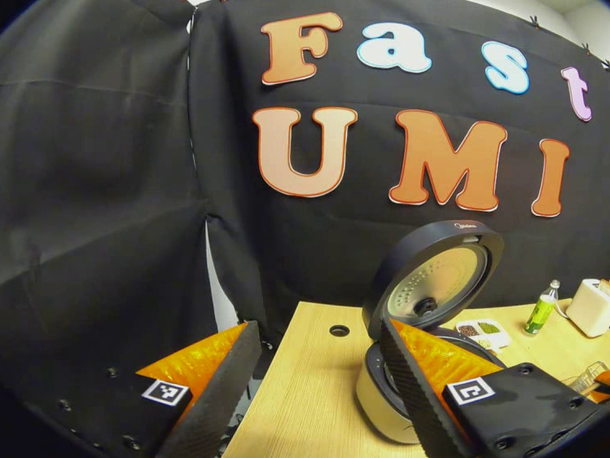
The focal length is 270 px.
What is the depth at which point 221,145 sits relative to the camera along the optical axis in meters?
0.851

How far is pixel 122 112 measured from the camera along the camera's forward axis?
49.3 cm

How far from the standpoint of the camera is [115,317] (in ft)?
1.592

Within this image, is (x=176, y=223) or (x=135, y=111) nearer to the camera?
(x=135, y=111)

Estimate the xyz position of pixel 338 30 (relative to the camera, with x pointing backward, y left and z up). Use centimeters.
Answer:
(-60.6, -10.0, 73.1)

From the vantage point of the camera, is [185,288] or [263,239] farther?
[263,239]

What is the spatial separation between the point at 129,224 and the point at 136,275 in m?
0.153

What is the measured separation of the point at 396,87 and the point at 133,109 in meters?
0.771

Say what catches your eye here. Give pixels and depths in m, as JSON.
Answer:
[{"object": "rice cooker", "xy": [392, 399], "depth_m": 0.281}]

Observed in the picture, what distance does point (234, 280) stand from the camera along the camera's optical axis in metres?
1.045

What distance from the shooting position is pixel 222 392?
0.285 ft

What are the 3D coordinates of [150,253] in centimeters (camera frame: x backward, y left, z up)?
(-64.2, 43.9, -8.6)

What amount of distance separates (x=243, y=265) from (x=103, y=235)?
2.038 feet

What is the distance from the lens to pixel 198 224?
2.948ft

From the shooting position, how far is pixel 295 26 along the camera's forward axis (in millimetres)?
624

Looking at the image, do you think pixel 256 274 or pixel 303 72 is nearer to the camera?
pixel 303 72

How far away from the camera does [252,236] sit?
1.008 m

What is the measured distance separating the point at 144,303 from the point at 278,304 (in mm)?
583
